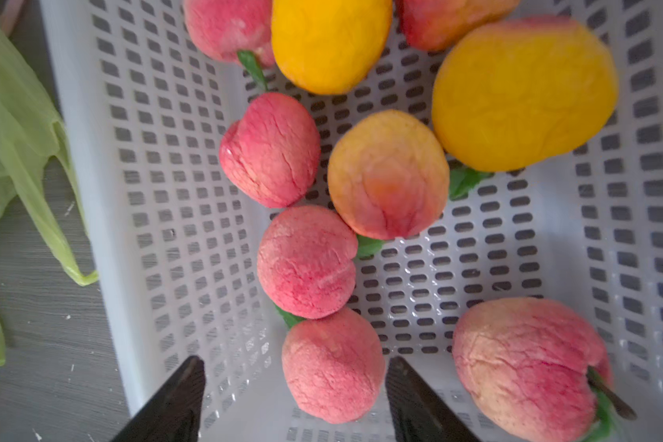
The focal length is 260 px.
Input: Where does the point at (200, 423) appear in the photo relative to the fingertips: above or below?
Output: below
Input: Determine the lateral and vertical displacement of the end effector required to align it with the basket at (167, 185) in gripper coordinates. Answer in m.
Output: left: 0.080 meters, up: 0.035 meters
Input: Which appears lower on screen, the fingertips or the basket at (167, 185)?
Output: the fingertips
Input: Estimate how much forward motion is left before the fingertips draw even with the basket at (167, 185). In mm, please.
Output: approximately 83 millimeters
